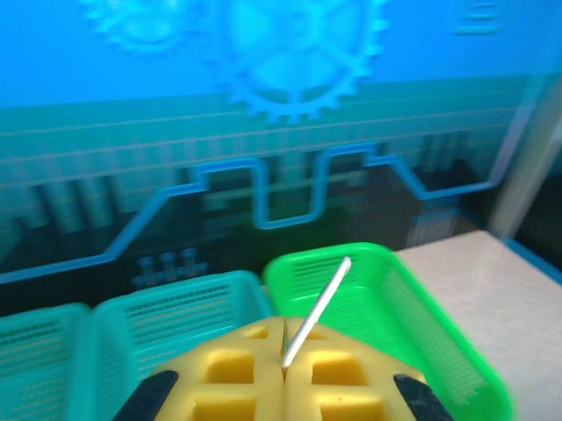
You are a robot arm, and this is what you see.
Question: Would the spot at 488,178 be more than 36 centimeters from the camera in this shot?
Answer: Yep

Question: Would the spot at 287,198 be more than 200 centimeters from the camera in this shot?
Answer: Nope

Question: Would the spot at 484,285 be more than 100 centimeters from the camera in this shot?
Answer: Nope

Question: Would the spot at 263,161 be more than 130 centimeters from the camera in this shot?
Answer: Nope

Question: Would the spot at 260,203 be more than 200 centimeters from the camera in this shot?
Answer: Nope

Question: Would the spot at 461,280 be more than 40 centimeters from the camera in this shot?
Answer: Yep

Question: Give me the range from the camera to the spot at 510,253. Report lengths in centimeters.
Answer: 83.4 centimeters

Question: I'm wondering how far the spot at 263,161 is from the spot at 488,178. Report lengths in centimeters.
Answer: 56.9 centimeters

